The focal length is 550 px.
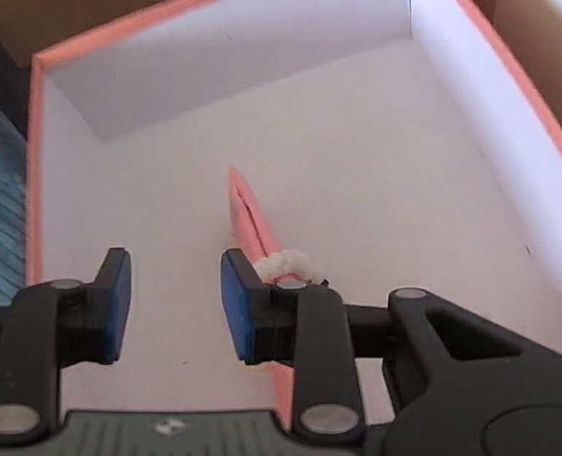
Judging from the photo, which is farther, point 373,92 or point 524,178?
point 373,92

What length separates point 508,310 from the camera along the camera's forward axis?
32.5 centimetres

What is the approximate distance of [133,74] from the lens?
1.285 ft

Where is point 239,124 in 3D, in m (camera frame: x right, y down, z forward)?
(-0.032, -0.081, 0.419)

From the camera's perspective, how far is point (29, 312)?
0.268 ft

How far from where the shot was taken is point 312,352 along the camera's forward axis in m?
0.078

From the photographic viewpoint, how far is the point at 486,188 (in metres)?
0.360

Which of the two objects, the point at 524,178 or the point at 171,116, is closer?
the point at 524,178

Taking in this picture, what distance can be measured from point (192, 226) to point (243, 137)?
0.080m

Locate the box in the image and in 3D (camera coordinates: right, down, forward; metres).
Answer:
(560, 148), at (0.147, -0.034, 0.254)

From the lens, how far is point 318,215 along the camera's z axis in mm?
378

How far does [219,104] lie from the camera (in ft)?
1.410

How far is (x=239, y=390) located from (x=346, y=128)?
203 millimetres

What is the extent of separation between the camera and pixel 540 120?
0.265 m

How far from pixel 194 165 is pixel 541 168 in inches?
9.99

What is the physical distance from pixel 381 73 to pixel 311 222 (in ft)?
0.446

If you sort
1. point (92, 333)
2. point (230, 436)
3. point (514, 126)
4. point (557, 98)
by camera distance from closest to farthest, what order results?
point (230, 436)
point (92, 333)
point (514, 126)
point (557, 98)

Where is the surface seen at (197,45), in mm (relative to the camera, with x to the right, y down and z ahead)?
(-61, -138, 391)
